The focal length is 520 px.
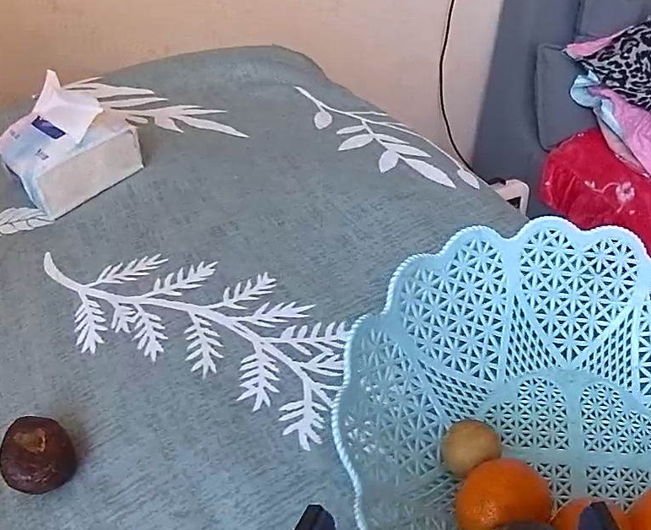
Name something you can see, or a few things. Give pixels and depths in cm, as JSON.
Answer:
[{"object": "pale blue lattice basket", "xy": [572, 331], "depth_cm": 25.2}, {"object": "tissue box", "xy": [70, 158], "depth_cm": 35.9}, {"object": "dark brown fruit", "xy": [36, 456], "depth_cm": 20.2}, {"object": "table", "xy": [167, 415], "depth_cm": 24.1}]

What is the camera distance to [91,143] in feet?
1.208

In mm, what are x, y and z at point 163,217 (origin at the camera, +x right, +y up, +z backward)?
(-118, 38, -364)

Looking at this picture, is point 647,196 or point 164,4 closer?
point 164,4

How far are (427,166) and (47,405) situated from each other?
31.4cm

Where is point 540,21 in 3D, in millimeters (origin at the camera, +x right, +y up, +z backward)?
(585, 775, -1372)

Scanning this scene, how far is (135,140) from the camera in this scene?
399 mm

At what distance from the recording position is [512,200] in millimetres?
1393

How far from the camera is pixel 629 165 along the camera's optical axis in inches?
48.67

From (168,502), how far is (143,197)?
24.3 centimetres

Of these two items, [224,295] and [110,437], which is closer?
[110,437]

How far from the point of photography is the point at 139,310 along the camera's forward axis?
29.5 centimetres

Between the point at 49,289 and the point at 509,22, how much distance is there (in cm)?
152.3

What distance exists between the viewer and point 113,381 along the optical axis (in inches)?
10.13

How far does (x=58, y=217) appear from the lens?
373mm

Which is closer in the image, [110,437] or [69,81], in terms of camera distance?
[110,437]

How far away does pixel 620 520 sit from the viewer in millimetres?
157

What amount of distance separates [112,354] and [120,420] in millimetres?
45
